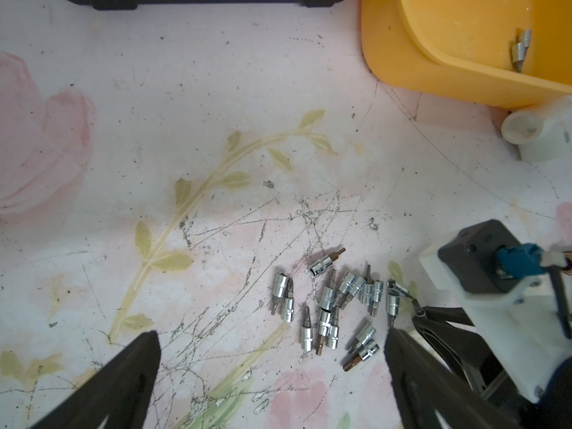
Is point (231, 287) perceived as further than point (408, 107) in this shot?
No

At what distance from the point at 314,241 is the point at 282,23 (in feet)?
0.602

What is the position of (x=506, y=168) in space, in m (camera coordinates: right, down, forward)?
(0.255, -0.050, 0.294)

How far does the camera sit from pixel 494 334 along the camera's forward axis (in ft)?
0.535

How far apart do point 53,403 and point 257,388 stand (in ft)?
0.484

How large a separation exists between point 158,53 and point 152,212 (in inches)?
4.56

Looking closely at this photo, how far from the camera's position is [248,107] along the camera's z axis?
0.201 m

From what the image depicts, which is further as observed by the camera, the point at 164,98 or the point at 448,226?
the point at 448,226

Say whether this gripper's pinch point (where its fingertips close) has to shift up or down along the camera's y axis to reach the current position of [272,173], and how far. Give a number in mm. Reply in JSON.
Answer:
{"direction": "up", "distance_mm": 82}

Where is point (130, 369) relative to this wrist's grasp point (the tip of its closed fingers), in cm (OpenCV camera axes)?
(-4.5, -0.1, -2.0)

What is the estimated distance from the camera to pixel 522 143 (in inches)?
10.74

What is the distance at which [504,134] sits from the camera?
0.928 ft

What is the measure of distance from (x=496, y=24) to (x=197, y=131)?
34.6 centimetres

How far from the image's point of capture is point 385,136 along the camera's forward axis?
0.243 metres

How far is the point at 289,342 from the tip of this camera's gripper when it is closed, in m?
0.134

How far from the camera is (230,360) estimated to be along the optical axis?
0.661ft

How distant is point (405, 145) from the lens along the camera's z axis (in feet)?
0.823

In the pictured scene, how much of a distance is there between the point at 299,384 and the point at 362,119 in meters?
0.237

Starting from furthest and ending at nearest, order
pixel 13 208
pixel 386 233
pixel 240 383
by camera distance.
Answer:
pixel 386 233 → pixel 240 383 → pixel 13 208

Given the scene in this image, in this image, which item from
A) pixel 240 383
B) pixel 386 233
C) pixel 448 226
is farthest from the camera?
pixel 448 226

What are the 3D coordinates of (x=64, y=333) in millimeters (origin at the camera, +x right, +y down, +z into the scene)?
(-158, 80, 165)

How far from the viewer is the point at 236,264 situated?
201 millimetres

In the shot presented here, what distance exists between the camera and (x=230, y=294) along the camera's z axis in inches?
7.88

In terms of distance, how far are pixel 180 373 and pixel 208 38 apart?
0.832ft

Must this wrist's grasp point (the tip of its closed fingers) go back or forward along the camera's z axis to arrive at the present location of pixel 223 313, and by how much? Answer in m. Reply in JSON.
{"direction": "forward", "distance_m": 0.103}

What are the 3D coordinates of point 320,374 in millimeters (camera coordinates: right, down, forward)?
(31, 137, 227)

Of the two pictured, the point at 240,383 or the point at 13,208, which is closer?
the point at 13,208
